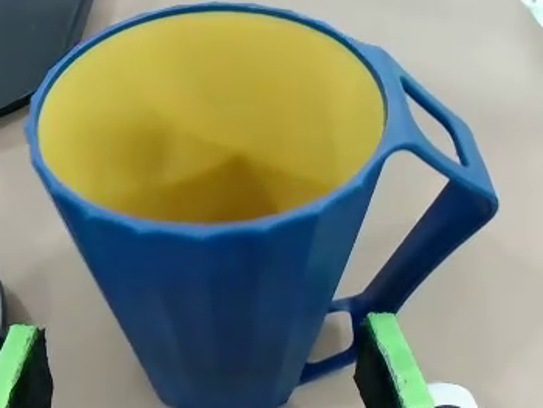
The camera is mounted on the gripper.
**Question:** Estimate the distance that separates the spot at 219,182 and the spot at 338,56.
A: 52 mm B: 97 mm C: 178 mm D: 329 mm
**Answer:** A: 52 mm

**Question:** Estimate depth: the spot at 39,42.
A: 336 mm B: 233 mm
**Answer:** A: 336 mm

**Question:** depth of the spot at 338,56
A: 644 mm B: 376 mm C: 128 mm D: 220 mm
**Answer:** C: 128 mm

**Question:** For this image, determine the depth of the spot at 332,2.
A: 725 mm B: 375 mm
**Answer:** B: 375 mm

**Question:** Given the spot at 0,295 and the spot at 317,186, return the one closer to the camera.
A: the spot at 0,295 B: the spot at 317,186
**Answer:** B: the spot at 317,186

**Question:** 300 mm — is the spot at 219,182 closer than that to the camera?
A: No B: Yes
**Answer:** B: Yes

